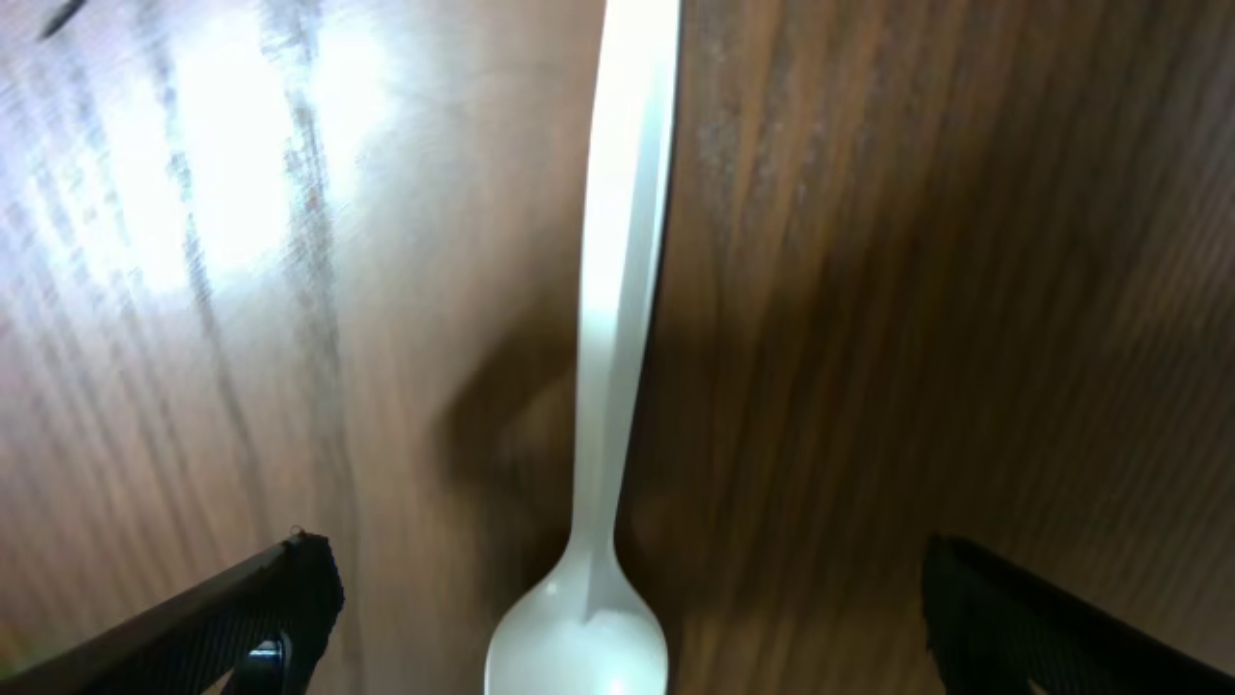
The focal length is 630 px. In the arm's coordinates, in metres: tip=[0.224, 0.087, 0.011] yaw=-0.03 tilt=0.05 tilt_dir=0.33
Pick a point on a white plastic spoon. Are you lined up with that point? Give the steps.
White plastic spoon: at (576, 645)
Going straight down, the gripper lands at: (611, 475)
Error right in the picture ≈ -0.008 m
Error up in the picture ≈ -0.041 m
Picture right, in the arm's axes = (cos(yaw), sin(yaw)) = (cos(-0.03), sin(-0.03)) = (1.000, -0.030)
Picture up, in the arm's axes = (-sin(yaw), cos(yaw)) = (0.030, 1.000)
Move = error right × picture right + error up × picture up = -0.008 × (1.000, -0.030) + (-0.041) × (0.030, 1.000) = (-0.009, -0.041) m
Target = tip + move = (0.224, 0.087) + (-0.009, -0.041) = (0.215, 0.046) m
Distance to move = √((-0.009)² + (-0.041)²) = 0.042 m
Lined up (within 0.02 m)? 0.042 ≥ 0.02, so no
